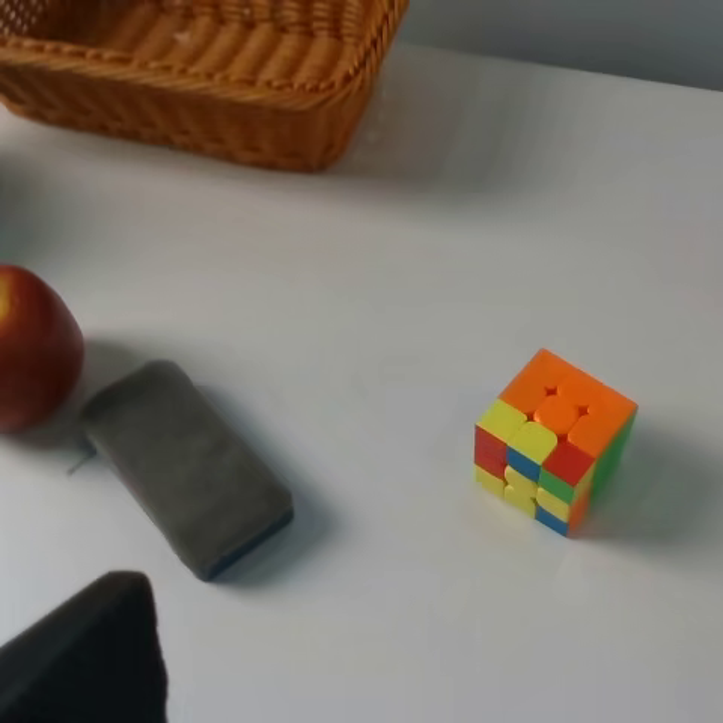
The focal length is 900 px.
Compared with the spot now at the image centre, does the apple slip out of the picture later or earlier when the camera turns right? earlier
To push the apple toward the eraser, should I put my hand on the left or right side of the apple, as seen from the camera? left
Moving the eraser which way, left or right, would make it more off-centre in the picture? left
